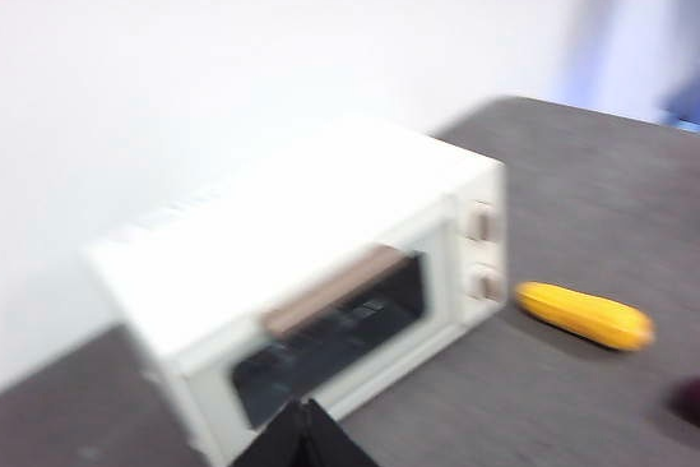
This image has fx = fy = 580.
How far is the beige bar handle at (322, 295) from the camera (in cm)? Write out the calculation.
Real span ≈ 13.1 cm
Edge pixels: (267, 330), (397, 250)
Span in the image = √((397 - 267)² + (330 - 250)²) = 153 px
Depth = focal length · real span / span in the image = 580 · 13.1 / 153 = 49.7 cm
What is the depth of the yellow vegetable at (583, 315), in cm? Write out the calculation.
Real span ≈ 4.1 cm
Edge pixels: (577, 333), (591, 295)
Span in the image = √((591 - 577)² + (333 - 295)²) = 40 px
Depth = focal length · real span / span in the image = 580 · 4.1 / 40 = 59.5 cm
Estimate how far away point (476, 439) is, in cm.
55.5
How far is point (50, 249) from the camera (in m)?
0.722
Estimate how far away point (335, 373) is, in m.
0.553
